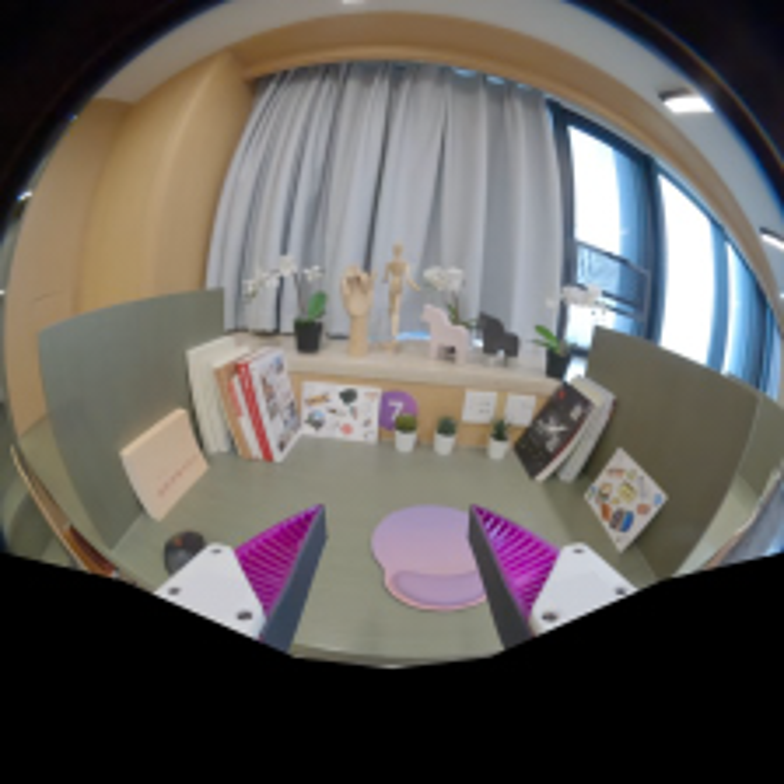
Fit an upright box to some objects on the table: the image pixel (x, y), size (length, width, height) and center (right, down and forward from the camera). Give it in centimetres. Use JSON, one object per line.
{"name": "purple mouse pad", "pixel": [425, 554], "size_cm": [22.9, 17.9, 2.0], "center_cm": [5.4, 27.2, 46.6]}

